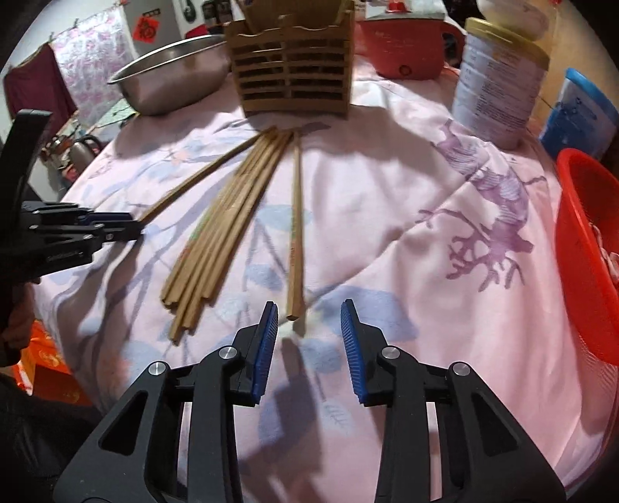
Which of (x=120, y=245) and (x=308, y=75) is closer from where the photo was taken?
(x=120, y=245)

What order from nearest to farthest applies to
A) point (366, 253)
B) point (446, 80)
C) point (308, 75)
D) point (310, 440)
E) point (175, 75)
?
point (310, 440), point (366, 253), point (308, 75), point (175, 75), point (446, 80)

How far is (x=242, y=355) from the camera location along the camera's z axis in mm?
73

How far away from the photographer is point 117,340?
0.424 feet

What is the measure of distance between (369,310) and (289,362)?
57 mm

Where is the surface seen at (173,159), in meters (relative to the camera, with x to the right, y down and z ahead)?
(-0.166, -0.107, 0.243)

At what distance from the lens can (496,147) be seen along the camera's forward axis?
228 millimetres

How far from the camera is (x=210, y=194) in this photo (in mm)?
203

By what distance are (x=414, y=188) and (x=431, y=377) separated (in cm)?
16.8

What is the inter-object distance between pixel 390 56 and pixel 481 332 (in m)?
0.430

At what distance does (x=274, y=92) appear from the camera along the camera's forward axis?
0.247m

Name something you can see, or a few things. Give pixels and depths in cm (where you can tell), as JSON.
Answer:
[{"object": "slatted wooden utensil holder", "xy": [294, 77], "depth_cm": 22.4}, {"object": "red basket", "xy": [584, 252]}, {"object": "red pot", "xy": [406, 47]}, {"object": "steel bowl", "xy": [174, 77], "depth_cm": 26.7}]

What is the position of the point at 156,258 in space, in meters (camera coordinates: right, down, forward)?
(-0.128, 0.009, 0.169)

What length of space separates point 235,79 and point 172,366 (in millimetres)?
308

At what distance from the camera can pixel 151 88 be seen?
0.862 feet

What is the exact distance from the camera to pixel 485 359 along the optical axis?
108 millimetres

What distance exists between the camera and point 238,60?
210 mm

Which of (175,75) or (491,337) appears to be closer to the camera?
(491,337)
